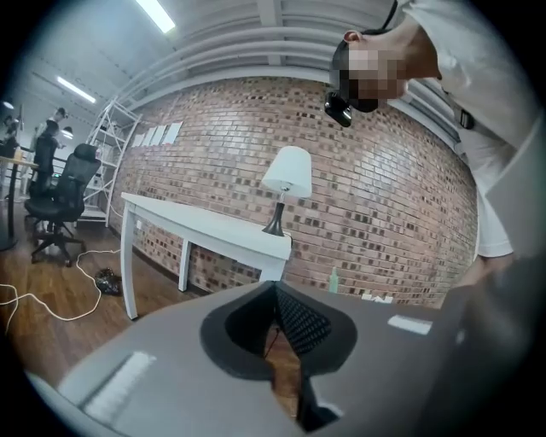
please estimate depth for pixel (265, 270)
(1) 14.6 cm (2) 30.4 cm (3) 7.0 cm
2

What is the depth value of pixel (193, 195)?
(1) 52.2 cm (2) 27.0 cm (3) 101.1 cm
3

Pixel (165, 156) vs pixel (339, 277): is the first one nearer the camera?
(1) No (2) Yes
1

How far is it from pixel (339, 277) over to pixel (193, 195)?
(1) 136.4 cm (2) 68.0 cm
1

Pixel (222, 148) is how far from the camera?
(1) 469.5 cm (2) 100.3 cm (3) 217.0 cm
2

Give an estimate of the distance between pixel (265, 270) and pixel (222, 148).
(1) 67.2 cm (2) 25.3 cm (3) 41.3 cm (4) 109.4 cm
4

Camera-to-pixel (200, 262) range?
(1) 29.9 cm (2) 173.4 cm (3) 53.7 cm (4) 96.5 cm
4

